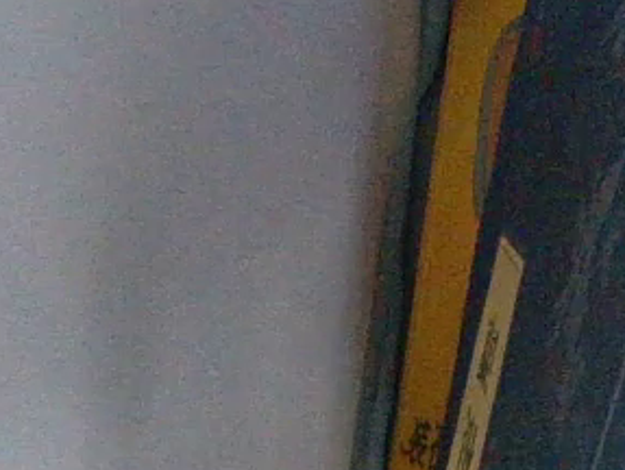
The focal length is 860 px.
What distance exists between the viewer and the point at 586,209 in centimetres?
9.6

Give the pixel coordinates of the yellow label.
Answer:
(473, 431)

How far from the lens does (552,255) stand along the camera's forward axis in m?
0.106

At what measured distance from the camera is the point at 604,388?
0.270 feet

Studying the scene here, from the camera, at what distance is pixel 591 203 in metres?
0.095

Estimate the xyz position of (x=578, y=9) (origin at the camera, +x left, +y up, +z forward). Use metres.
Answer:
(-0.034, 0.029, 0.109)

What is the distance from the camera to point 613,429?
0.078 metres

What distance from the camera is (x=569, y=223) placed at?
0.331 ft

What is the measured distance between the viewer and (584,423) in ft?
0.282

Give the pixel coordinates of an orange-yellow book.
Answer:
(464, 214)

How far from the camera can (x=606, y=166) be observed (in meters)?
0.092
